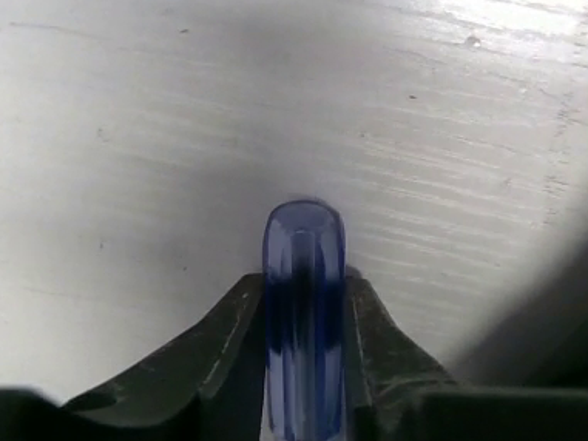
Relative to the camera, the screwdriver near (304,310) sits at a depth of 13.7 cm.
The camera sees the point at (114,363) at a depth of 16.0 cm.
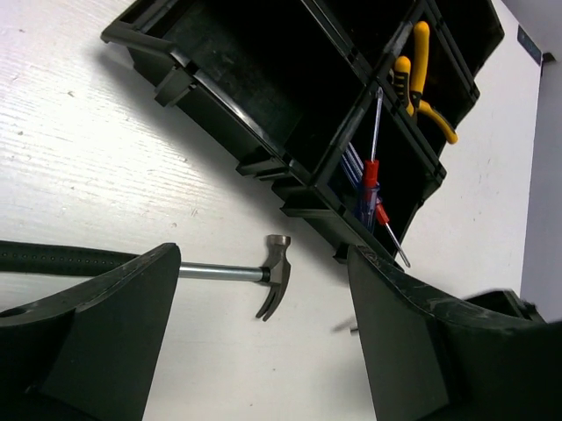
Relative to the camera, the point at (60,363) sits at a depth of 7.0 cm.
The camera sees the point at (297,190) at a depth of 29.1 cm.
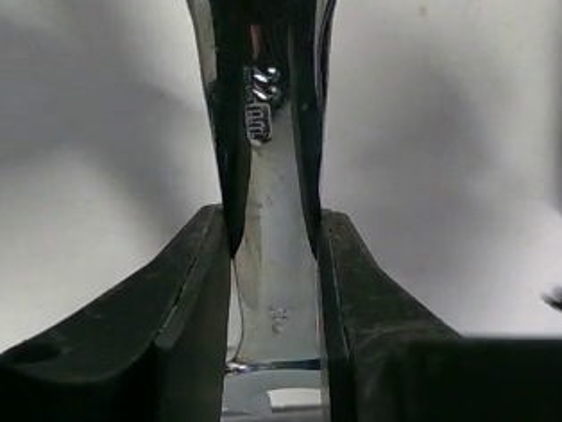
Relative to the camera, the point at (306,219) sits at a depth of 14.3 cm.
The camera sees the point at (172,75) at a depth of 16.4 cm.
